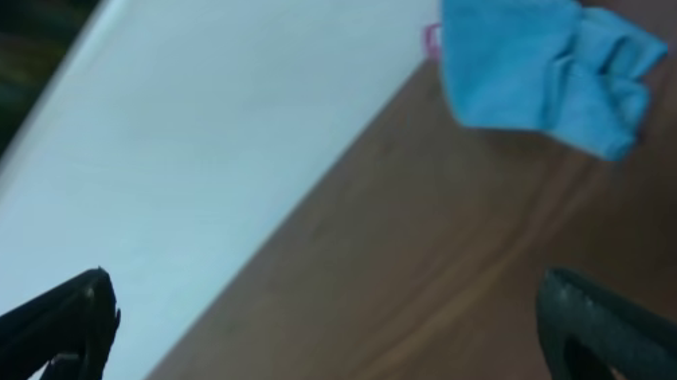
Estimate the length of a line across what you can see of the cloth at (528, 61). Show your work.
Actual size ≈ 16.4 cm
Edge pixels: (442, 41), (646, 90)
Size in the image = √((646 - 442)² + (90 - 41)²) = 210 px
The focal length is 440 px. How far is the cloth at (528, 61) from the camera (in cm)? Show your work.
Depth = focal length · actual size / size in the image = 440 · 16.4 / 210 = 34.4 cm
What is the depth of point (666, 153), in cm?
26.7
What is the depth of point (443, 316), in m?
0.332
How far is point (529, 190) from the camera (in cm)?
33.5
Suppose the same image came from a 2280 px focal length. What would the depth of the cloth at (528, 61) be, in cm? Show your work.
Depth = focal length · actual size / size in the image = 2280 · 16.4 / 210 = 178.1 cm
